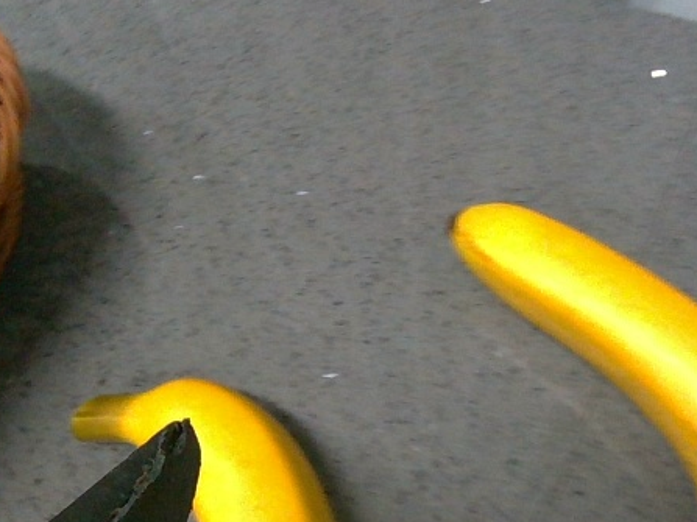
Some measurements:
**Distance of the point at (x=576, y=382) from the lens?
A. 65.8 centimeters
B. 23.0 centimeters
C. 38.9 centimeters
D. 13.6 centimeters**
B. 23.0 centimeters

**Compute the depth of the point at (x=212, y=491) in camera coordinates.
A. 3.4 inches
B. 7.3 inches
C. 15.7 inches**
B. 7.3 inches

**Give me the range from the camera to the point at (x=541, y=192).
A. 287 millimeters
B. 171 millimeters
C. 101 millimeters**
A. 287 millimeters

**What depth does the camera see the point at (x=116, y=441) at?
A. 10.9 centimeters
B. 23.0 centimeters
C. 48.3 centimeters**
B. 23.0 centimeters

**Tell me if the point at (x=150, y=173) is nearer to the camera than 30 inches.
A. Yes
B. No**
A. Yes

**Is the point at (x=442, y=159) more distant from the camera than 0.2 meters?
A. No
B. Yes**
B. Yes

